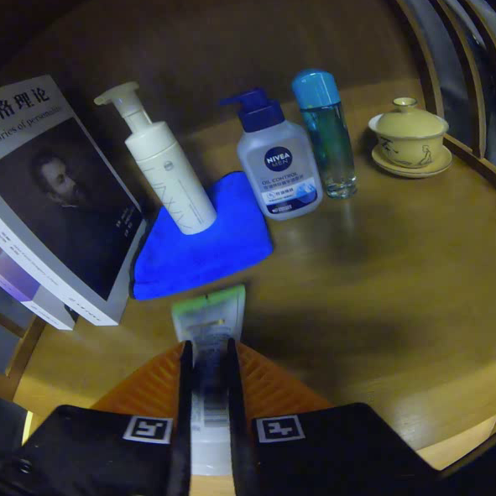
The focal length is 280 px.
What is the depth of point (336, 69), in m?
0.225
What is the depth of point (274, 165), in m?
0.208
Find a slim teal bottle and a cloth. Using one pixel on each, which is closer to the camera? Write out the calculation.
Slim teal bottle: pixel (312, 84), depth ≈ 16.5 cm
Cloth: pixel (185, 260), depth ≈ 23.4 cm
Compare the depths: 16.5 < 23.4
Closer to the camera: slim teal bottle
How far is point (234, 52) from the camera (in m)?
0.230
